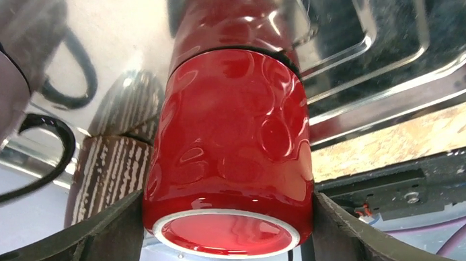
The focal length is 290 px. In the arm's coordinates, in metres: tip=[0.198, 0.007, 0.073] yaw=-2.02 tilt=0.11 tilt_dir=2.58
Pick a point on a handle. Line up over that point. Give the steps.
Handle: at (46, 122)
Spot straight below the gripper: (229, 198)
Error right in the picture ≈ -0.117 m
Error up in the picture ≈ -0.002 m
Picture right, in the arm's axes = (cos(yaw), sin(yaw)) = (cos(-2.02), sin(-2.02)) = (-0.434, -0.901)
Picture up, in the arm's axes = (-sin(yaw), cos(yaw)) = (0.901, -0.434)
Move = error right × picture right + error up × picture up = -0.117 × (-0.434, -0.901) + (-0.002) × (0.901, -0.434) = (0.049, 0.106) m
New position = tip + move = (0.198, 0.007) + (0.049, 0.106) = (0.247, 0.113) m
Distance to move = √(0.049² + 0.106²) = 0.117 m
Already lined up (within 0.02 m)? 0.117 ≥ 0.02, so no
